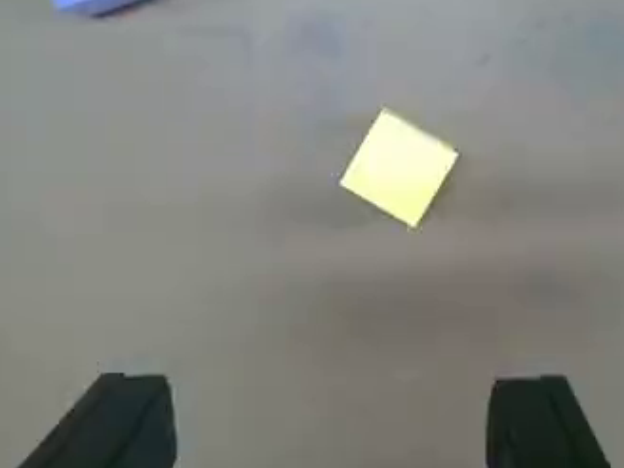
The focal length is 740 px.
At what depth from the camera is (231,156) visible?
586 millimetres

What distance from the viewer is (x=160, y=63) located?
22.73 inches

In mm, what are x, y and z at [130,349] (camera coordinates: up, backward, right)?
(-93, -630, -147)

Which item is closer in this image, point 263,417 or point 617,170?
point 617,170

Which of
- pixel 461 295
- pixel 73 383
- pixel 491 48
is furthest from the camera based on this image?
pixel 73 383

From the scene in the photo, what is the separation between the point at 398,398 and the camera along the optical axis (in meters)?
0.612

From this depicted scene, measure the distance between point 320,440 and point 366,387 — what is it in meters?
0.060

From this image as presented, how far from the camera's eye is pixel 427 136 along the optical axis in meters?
0.508

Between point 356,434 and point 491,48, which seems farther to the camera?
point 356,434

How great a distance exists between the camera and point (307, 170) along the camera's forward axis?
0.581 metres

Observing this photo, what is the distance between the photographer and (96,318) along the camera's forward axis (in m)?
0.628

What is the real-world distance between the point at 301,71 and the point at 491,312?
24.4cm

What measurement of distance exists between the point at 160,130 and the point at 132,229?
0.084 meters

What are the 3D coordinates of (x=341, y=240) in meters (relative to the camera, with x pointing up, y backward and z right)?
(-0.004, -0.590, 0.024)

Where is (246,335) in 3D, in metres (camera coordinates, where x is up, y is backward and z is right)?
(-0.081, -0.616, -0.052)

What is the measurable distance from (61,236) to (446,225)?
309 millimetres

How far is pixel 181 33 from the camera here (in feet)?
1.871

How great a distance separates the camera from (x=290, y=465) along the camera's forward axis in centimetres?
63.6

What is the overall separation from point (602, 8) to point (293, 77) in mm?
242

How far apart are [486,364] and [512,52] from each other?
25.0 centimetres

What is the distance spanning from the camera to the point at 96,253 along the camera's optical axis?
61.7 cm

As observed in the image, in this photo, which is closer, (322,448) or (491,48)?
(491,48)

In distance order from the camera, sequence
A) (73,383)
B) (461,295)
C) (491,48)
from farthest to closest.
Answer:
(73,383)
(461,295)
(491,48)
